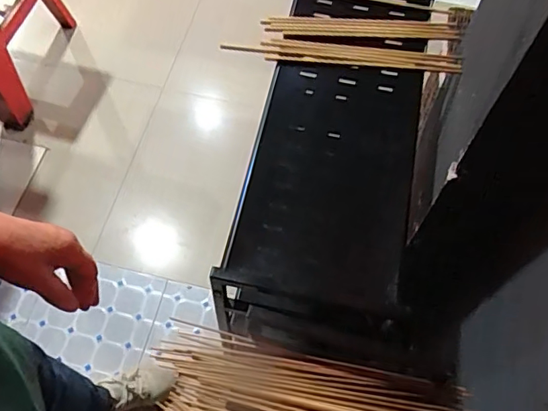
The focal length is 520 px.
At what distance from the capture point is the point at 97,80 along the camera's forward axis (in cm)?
152.2

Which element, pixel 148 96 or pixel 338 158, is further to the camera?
pixel 148 96

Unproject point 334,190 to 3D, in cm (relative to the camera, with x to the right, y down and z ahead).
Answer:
(8.1, -2.0, 71.7)

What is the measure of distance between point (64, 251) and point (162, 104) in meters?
1.086

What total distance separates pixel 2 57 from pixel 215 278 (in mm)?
1095

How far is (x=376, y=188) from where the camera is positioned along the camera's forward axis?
2.351 ft

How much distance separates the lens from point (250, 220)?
0.688m

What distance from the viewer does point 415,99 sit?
780mm

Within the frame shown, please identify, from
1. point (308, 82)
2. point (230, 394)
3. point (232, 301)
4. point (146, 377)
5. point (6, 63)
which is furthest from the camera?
point (6, 63)

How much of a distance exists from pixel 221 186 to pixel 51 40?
0.674 metres

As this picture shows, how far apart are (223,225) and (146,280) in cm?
33.8

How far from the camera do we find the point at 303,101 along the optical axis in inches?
30.23

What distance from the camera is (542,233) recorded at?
31.26 inches

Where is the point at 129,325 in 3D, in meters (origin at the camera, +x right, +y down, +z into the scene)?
(-0.345, 0.286, 1.216)

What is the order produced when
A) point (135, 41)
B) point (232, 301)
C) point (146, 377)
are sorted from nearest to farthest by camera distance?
point (232, 301)
point (146, 377)
point (135, 41)

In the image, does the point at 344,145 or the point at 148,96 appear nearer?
the point at 344,145

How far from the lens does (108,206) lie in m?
1.465

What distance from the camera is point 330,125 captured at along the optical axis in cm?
74.8

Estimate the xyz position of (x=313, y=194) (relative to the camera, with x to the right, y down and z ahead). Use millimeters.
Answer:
(54, -15, 714)

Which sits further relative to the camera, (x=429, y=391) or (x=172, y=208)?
(x=172, y=208)

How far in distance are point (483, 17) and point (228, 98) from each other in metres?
0.836

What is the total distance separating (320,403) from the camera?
0.562 m

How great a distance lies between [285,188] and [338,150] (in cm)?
9.1
